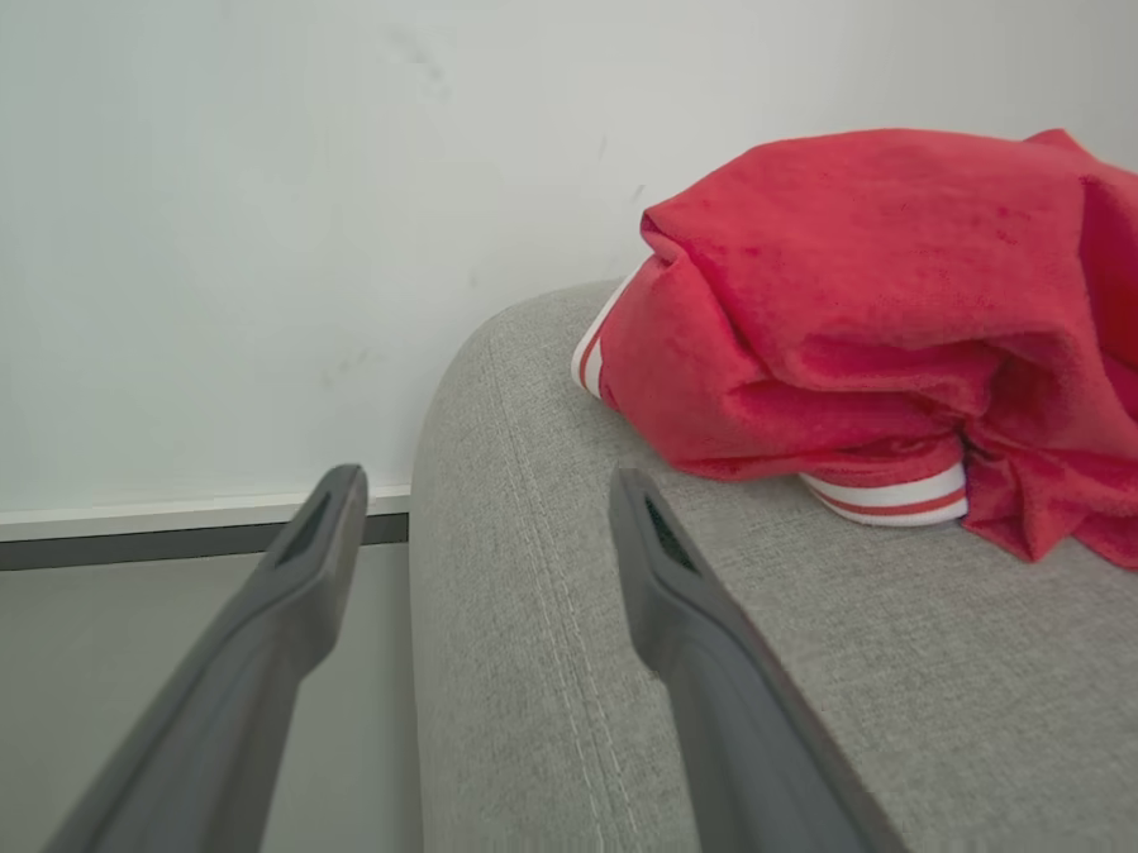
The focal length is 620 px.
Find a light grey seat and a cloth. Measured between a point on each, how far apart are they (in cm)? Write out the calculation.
Light grey seat: at (1057, 699), depth ≈ 13.7 cm
Cloth: at (938, 319), depth ≈ 13.4 cm
Difference in the image plane ≈ 9.2 cm
Depth difference = 13.7 − 13.4 = 0.3 cm
Distance = √(difference in the image plane² + depth difference²) = √(9.2² + 0.3²) = 9.2 cm
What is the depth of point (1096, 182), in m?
0.13
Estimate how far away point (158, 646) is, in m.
0.53
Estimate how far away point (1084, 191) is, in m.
0.13
